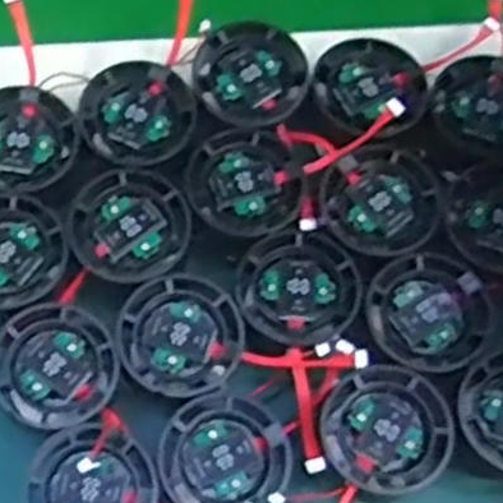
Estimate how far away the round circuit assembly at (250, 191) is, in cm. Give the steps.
Opposite edges: (183, 184), (303, 184)
Actual size ~ 5.4 cm
Size in the image = 303 - 183 = 120 px
Focal length ~ 970 px
Depth = focal length * actual size / size in the image = 970 * 5.4 / 120 = 43.6 cm
